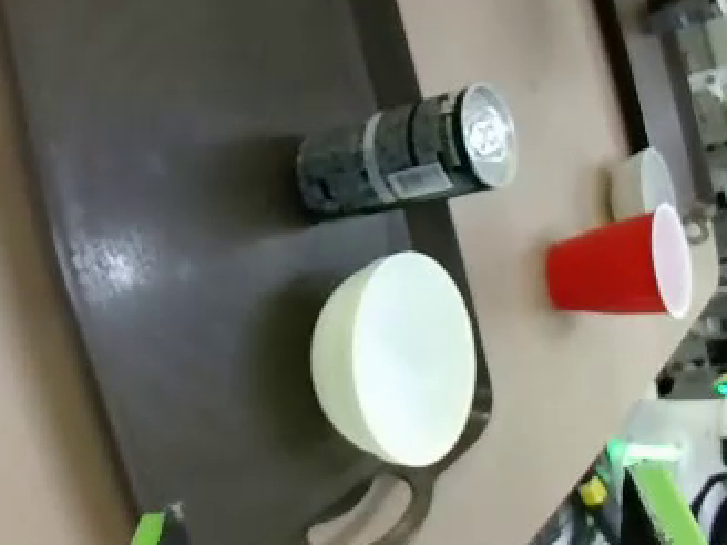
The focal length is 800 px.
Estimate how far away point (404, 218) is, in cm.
51.9
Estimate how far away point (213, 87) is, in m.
0.403
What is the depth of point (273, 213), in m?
0.423
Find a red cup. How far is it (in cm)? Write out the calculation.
Location: (630, 264)
Edge pixels: (618, 222), (618, 311)
Size in pixels = 311 − 222 = 89 px
Actual size ≈ 7.5 cm
Depth = focal length × actual size ÷ size in pixels = 800 × 7.5 ÷ 89 = 67.4 cm
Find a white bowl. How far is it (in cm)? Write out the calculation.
Location: (395, 342)
Edge pixels: (392, 255), (392, 461)
Size in pixels = 461 − 255 = 206 px
Actual size ≈ 10.4 cm
Depth = focal length × actual size ÷ size in pixels = 800 × 10.4 ÷ 206 = 40.4 cm
